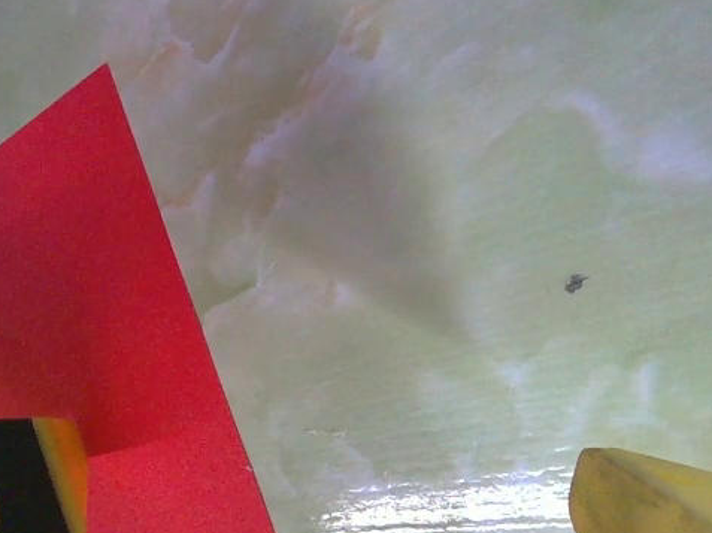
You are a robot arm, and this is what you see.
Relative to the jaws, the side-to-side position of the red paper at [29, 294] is 7.9cm to the left.
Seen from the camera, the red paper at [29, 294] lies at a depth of 18.6cm.
